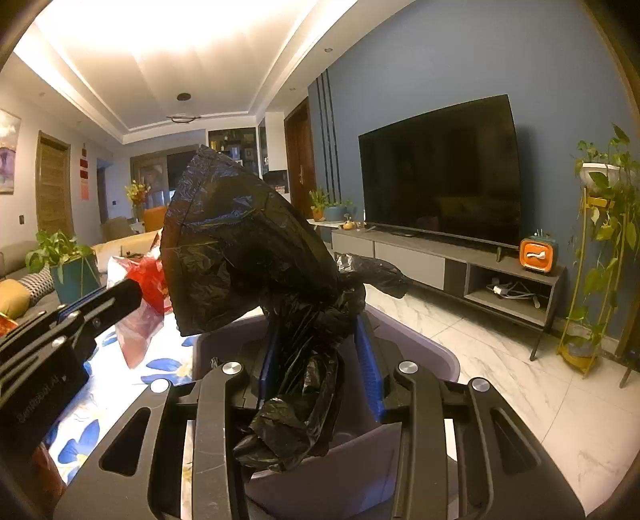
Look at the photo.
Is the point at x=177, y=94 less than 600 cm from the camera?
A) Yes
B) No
A) Yes

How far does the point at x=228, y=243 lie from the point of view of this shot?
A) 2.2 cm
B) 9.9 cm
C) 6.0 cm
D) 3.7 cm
B) 9.9 cm

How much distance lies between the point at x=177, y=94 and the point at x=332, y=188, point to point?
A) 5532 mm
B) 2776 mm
B) 2776 mm

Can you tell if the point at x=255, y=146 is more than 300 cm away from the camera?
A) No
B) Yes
B) Yes

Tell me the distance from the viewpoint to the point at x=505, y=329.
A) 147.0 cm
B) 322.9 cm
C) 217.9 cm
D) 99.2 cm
D) 99.2 cm

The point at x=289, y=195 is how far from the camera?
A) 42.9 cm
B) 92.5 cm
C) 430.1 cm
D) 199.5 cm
C) 430.1 cm

